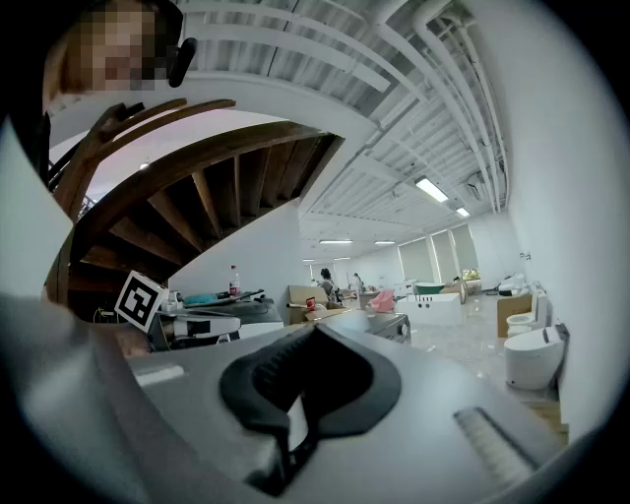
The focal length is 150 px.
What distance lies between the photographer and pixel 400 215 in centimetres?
383.9

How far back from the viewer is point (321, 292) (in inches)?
86.35

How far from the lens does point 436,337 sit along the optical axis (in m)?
2.176

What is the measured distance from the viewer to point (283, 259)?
2.124m

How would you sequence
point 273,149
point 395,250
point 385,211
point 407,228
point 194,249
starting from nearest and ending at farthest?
point 273,149
point 194,249
point 385,211
point 407,228
point 395,250

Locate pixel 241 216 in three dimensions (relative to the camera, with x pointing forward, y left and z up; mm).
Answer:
(1891, 1001, 473)

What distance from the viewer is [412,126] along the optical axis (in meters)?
1.214

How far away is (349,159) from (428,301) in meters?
3.485

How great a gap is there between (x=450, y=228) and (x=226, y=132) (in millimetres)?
6928

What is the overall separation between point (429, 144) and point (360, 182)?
121.1 cm

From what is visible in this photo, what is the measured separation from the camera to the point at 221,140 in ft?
2.257

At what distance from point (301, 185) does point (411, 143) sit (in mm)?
1667

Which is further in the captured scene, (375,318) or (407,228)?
(407,228)

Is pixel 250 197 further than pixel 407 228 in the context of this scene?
No

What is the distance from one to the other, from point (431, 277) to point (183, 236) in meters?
7.259

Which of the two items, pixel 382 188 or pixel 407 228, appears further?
pixel 407 228

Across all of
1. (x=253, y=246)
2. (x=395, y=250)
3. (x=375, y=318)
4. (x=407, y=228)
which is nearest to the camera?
(x=375, y=318)

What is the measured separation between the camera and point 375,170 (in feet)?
5.766

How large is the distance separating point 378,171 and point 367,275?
5345 mm

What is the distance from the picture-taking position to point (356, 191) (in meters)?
2.608

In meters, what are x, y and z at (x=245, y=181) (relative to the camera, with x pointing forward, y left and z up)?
(1.267, 0.658, 0.658)

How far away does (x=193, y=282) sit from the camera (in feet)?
4.860

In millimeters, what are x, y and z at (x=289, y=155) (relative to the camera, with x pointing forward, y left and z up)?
(1214, 227, 876)
